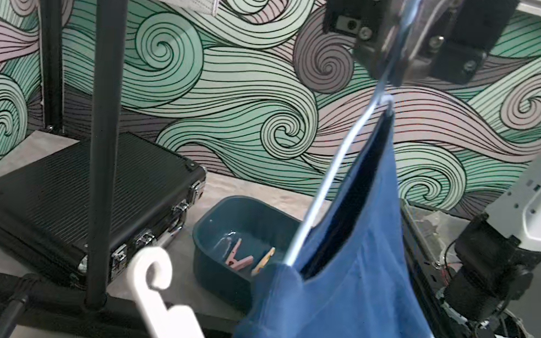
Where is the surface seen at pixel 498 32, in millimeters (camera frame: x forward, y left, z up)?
(249, -132, 75)

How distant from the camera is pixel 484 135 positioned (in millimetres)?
869

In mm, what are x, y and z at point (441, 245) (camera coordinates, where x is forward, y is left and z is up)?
(778, -323, -143)

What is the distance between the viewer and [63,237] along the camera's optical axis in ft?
1.37

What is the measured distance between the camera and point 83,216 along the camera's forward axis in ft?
1.50

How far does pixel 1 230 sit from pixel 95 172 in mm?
234

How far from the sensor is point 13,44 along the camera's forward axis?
1.959ft

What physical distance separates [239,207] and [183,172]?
11.1cm

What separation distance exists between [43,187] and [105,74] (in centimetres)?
30.1

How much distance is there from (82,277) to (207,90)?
0.48m

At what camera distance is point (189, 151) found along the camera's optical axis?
0.85m

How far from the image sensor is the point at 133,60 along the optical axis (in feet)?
2.47

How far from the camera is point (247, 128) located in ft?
2.71

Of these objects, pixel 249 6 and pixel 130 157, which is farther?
pixel 249 6

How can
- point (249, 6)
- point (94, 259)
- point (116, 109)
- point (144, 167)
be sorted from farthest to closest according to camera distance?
point (249, 6) → point (144, 167) → point (94, 259) → point (116, 109)

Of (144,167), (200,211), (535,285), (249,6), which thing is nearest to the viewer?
(144,167)

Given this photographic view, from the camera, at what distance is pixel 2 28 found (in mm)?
560

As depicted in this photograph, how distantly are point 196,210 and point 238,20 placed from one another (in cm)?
35.4

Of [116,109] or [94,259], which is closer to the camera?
[116,109]

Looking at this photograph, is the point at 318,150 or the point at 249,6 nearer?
the point at 249,6

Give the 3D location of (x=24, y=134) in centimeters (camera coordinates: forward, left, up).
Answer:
(67.9, 49.7, 6.5)

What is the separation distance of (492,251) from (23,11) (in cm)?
83.0

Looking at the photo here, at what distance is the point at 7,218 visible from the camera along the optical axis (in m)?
0.42
